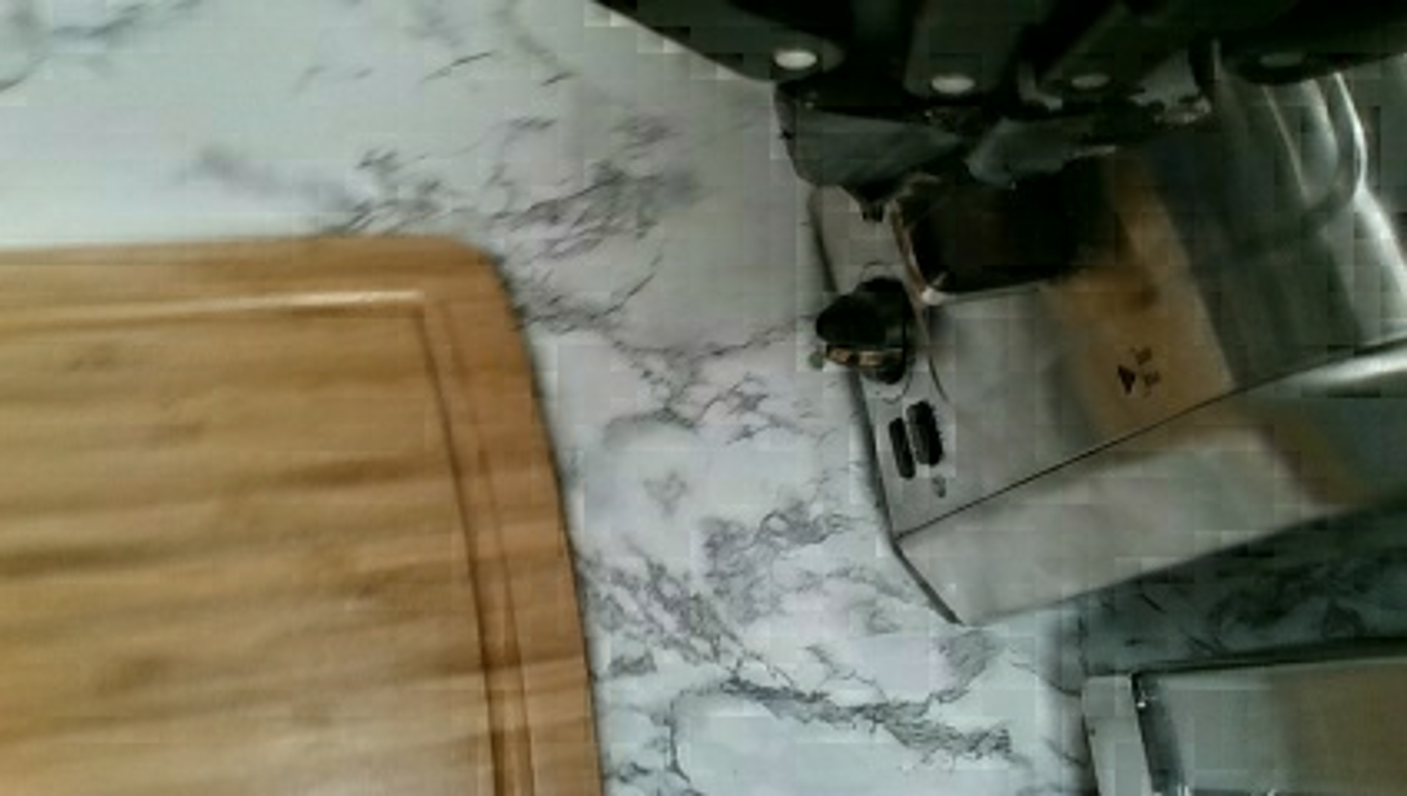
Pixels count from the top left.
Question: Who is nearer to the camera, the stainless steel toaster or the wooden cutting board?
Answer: the stainless steel toaster

